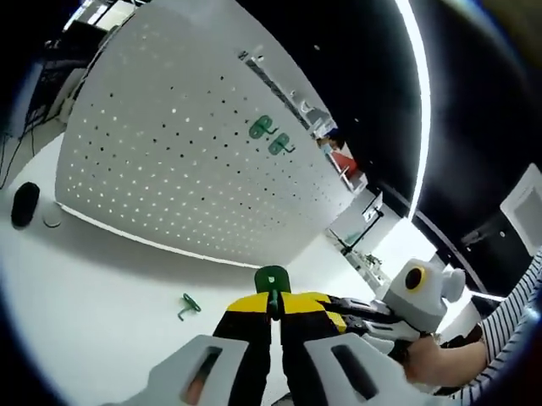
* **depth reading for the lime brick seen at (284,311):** no lime brick in view
* **hook in frame:** yes
* **pegboard (x, y):** (169,151)
